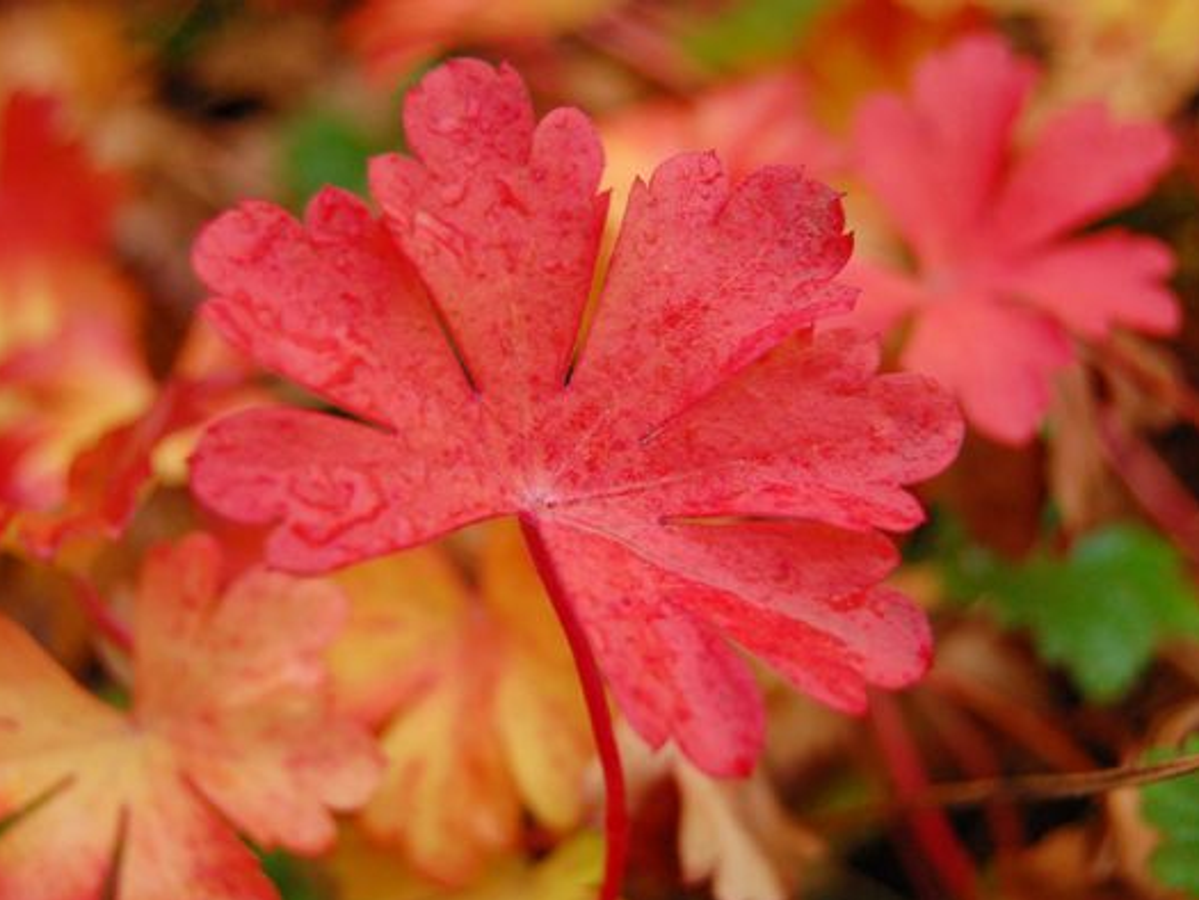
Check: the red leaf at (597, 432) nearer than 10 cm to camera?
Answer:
No.
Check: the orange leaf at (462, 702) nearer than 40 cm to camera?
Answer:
Yes.
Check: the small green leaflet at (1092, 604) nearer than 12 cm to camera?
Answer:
No.
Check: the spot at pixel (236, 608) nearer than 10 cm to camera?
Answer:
No.
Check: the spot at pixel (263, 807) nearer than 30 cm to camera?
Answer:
Yes.
